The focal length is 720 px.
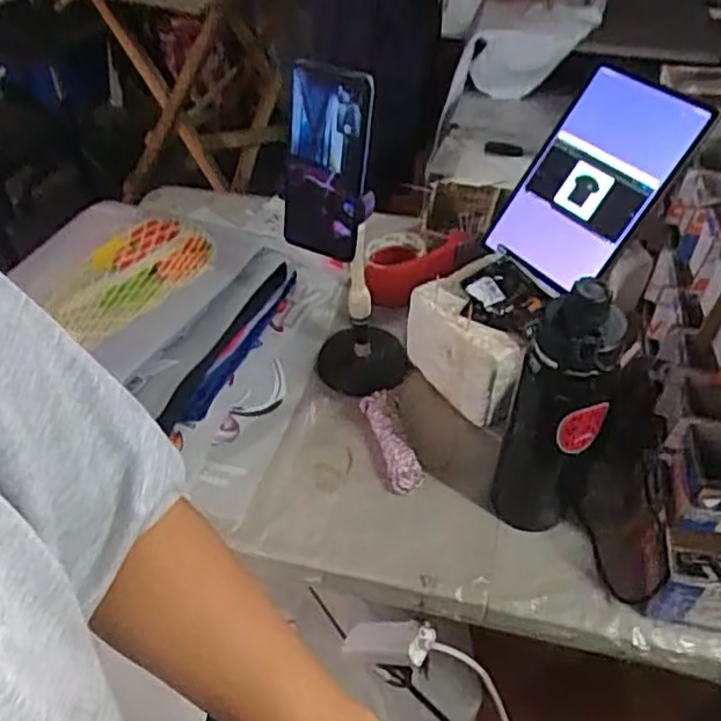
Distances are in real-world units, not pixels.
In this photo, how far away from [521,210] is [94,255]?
0.535m

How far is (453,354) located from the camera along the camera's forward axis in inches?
31.41

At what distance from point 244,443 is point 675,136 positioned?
637 mm

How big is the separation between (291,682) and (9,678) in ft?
0.632

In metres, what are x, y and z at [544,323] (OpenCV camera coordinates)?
(0.148, -0.029, 0.578)

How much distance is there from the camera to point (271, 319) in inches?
35.54

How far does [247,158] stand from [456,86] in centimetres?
98.7

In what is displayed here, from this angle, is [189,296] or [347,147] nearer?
[347,147]

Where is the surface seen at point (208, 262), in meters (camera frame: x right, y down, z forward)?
(-0.175, -0.113, 0.825)

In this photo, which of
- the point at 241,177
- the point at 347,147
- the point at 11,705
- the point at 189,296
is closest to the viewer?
the point at 11,705

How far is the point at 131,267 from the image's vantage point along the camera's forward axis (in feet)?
2.871

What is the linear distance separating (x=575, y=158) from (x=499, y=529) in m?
0.434

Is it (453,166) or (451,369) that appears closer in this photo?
(451,369)

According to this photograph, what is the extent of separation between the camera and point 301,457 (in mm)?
802

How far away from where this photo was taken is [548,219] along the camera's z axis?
33.40 inches

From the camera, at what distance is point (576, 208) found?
0.845 m

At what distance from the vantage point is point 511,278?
819mm

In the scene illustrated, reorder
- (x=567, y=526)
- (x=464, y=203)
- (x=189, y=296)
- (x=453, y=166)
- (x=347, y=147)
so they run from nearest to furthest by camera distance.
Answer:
(x=347, y=147), (x=567, y=526), (x=189, y=296), (x=464, y=203), (x=453, y=166)

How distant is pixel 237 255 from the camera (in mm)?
874

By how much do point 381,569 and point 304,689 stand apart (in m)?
0.295

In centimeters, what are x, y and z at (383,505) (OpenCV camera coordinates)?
(2.4, 15.2, 74.7)

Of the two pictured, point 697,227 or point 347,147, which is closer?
point 347,147

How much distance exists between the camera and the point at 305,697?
40.1 cm
